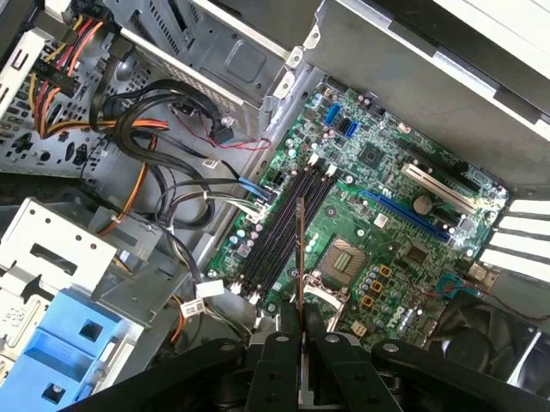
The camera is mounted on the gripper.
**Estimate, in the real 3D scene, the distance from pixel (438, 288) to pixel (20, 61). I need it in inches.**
15.8 inches

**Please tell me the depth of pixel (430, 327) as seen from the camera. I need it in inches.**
14.5 inches

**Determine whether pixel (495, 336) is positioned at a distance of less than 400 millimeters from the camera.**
yes

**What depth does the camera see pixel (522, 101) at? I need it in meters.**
0.202 meters

